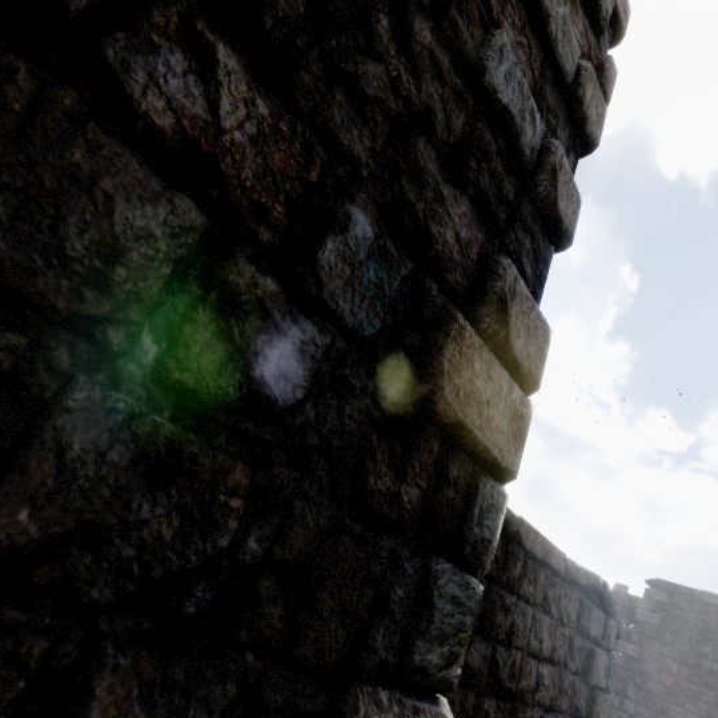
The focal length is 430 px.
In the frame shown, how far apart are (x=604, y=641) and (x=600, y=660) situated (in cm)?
25

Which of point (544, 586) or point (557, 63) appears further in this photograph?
point (544, 586)

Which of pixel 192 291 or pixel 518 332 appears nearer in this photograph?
pixel 192 291

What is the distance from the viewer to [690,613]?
14.7 m

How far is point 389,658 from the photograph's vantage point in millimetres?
1252

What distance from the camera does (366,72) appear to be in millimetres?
1341

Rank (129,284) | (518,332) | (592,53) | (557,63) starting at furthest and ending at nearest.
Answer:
(592,53)
(557,63)
(518,332)
(129,284)

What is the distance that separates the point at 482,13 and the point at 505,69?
246mm

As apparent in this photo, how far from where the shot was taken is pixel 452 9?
170cm

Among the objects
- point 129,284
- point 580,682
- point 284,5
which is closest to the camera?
point 129,284

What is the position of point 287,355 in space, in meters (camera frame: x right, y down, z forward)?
(-0.18, -0.01, 1.07)

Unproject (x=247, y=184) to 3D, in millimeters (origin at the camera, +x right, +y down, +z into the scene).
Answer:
(-268, -415, 1024)

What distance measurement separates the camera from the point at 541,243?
214 centimetres

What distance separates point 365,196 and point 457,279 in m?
0.51

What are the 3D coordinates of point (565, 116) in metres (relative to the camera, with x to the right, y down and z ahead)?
(1.14, -1.34, 2.45)

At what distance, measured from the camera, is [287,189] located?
110cm

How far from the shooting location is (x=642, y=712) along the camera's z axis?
13.9 meters

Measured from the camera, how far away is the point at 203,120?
96 cm

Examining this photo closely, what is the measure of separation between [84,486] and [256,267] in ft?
1.92

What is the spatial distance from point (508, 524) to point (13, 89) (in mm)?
4249

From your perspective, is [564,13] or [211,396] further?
[564,13]

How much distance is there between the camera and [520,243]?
1.99 m

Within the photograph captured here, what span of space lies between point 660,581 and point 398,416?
19609mm
